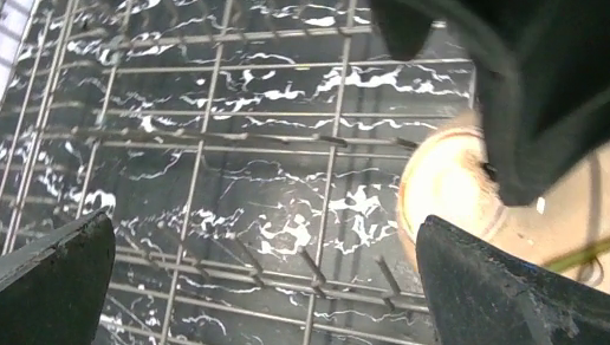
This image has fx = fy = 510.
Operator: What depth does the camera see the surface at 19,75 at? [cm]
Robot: 55
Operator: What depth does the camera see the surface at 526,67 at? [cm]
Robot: 11
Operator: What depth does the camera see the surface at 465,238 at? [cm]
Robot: 12
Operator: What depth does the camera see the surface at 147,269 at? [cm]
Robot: 43
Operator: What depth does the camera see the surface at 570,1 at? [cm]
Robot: 11
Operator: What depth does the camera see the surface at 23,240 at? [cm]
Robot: 48
